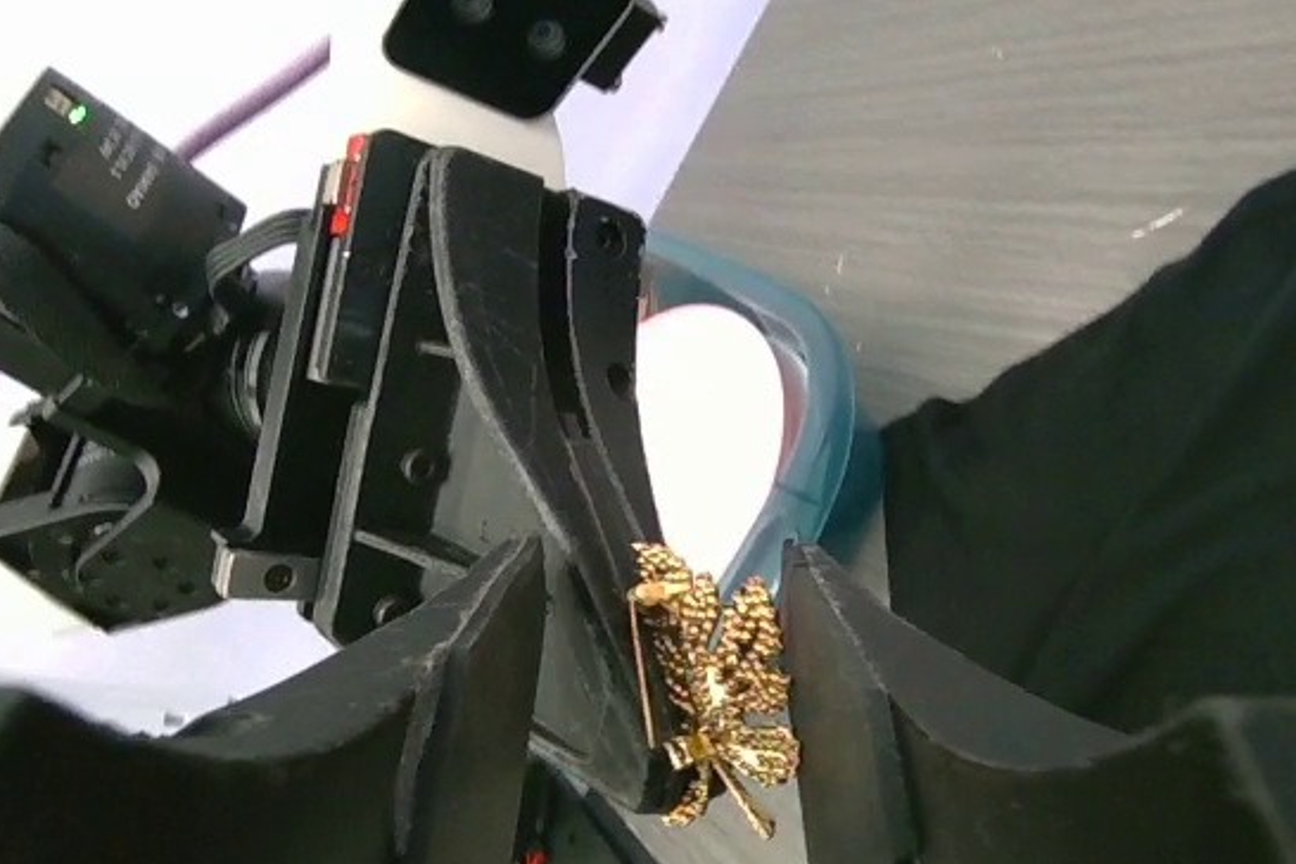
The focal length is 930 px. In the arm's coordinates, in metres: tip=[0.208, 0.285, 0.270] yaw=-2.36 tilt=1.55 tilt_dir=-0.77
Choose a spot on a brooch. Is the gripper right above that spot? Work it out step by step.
Brooch: at (713, 691)
Going straight down, the gripper lands at: (660, 569)
Error right in the picture ~ 0.006 m
Error up in the picture ~ -0.021 m
Picture right, in the arm's axes = (cos(yaw), sin(yaw)) = (cos(-2.36), sin(-2.36)) = (-0.710, -0.704)
Picture up, in the arm's axes = (-sin(yaw), cos(yaw)) = (0.704, -0.710)
Move = error right * picture right + error up * picture up = 0.006 * (-0.710, -0.704) + (-0.021) * (0.704, -0.710) = (-0.019, 0.011) m
Goal = tip + move = (0.208, 0.285) + (-0.019, 0.011) = (0.189, 0.296) m
Distance to move = sqrt((-0.019)**2 + 0.011**2) = 0.022 m
Lined up (within 0.02 m)? 0.022 >= 0.02, so no
